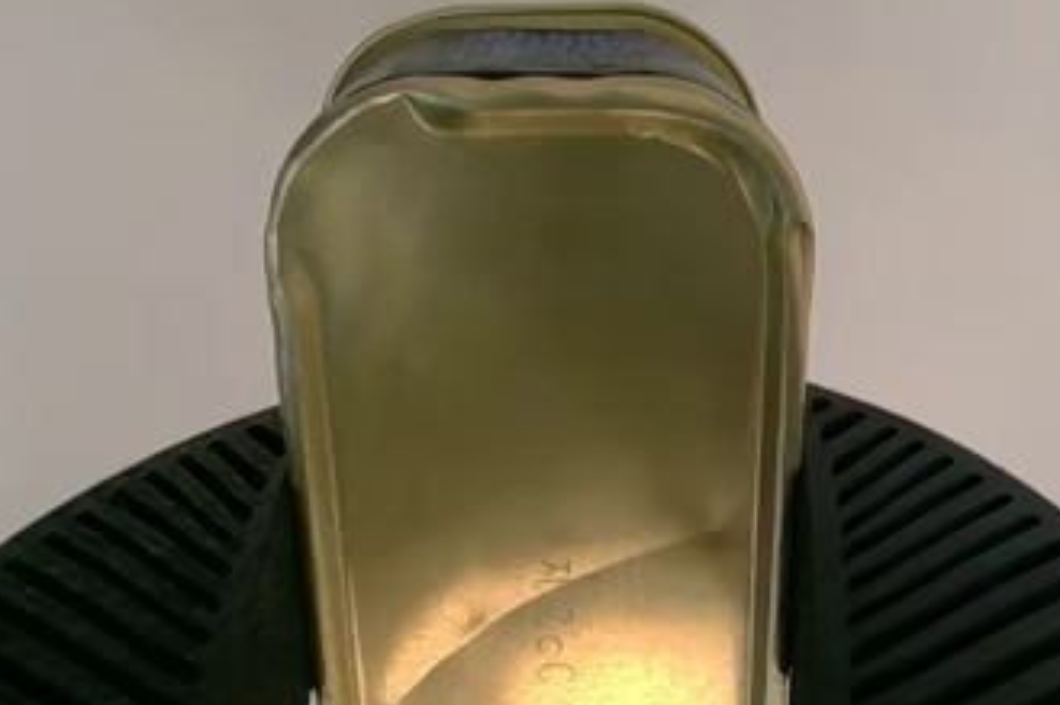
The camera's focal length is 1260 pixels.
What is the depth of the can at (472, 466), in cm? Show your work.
Actual span ≈ 4.6 cm
Edges: (295, 470), (797, 460)
Span in pixels = √((797 - 295)² + (470 - 460)²) = 502 px
Depth = focal length · actual span / span in pixels = 1260 · 4.6 / 502 = 11.5 cm
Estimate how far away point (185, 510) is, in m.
0.112
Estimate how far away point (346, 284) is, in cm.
10.8
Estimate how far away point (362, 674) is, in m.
0.120
